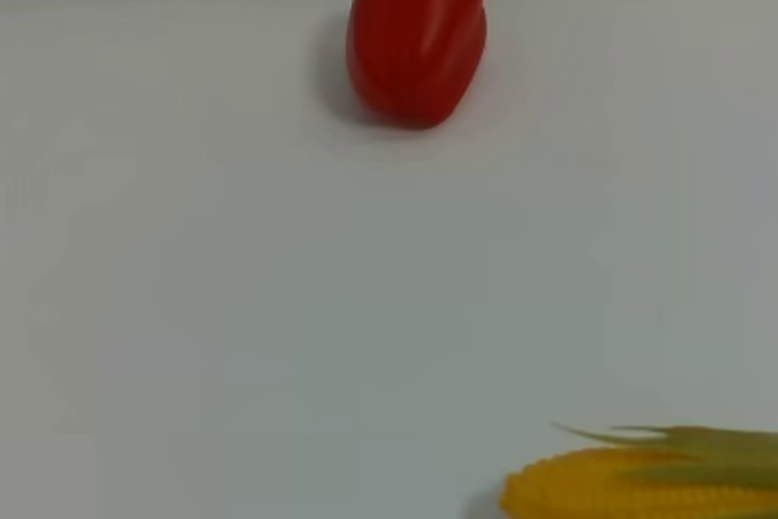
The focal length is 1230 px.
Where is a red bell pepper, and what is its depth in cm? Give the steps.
Position in the image: (415, 39)
Opposite edges: (350, 13), (483, 46)
Size in the image = √((483 − 350)² + (46 − 13)²) = 137 px
True size ≈ 5.3 cm
Depth = focal length × true size ÷ size in the image = 1230 × 5.3 ÷ 137 = 47.6 cm
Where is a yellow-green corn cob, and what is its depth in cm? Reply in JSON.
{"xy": [690, 507], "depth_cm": 32.5}
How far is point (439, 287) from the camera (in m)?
0.43
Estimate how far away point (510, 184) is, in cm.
46.0
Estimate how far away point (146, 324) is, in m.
0.42
